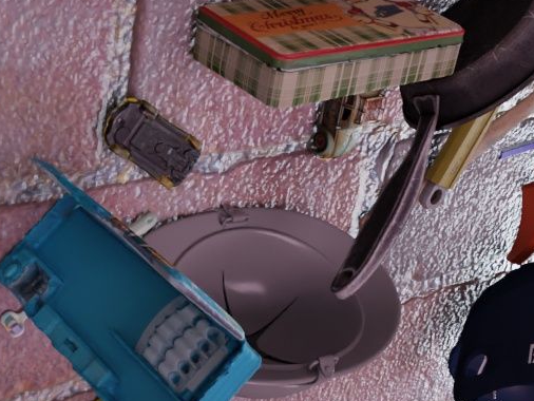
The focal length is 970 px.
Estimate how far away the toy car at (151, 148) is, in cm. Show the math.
Edges: (107, 112), (193, 169)
Actual span ≈ 8.2 cm
Span in pixels = √((193 - 107)² + (169 - 112)²) = 103 px
Distance from the camera = focal length × actual span / span in pixels = 970 × 8.2 / 103 = 77.2 cm
